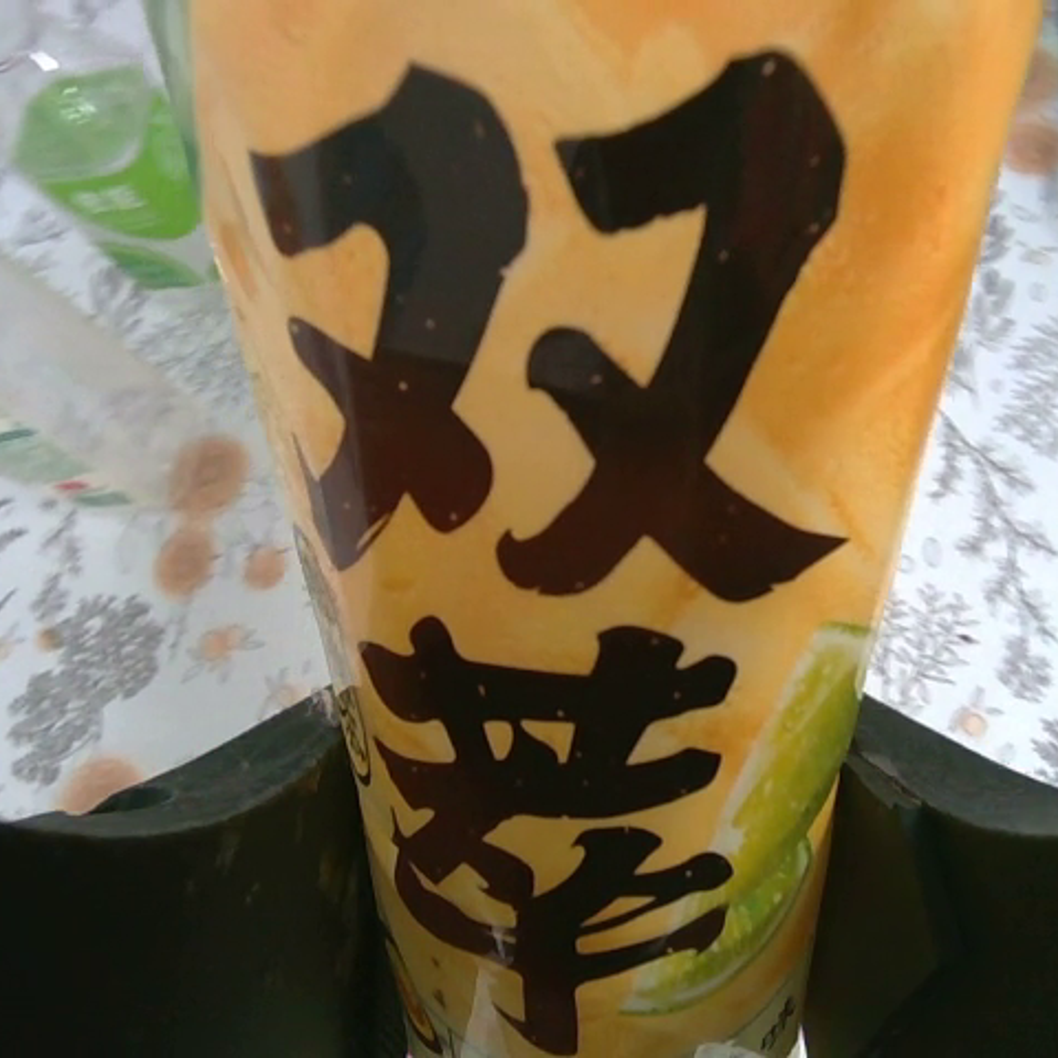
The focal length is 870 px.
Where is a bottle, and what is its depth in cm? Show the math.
Location: (80, 120)
Endpoints: (20, 174), (151, 84)
Size in the image = sqrt((151 - 20)^2 + (174 - 84)^2) = 159 px
Actual size ≈ 6.2 cm
Depth = focal length * actual size / size in the image = 870 * 6.2 / 159 = 33.9 cm
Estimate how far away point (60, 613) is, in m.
0.380
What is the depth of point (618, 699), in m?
0.068
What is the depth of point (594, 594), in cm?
6.3
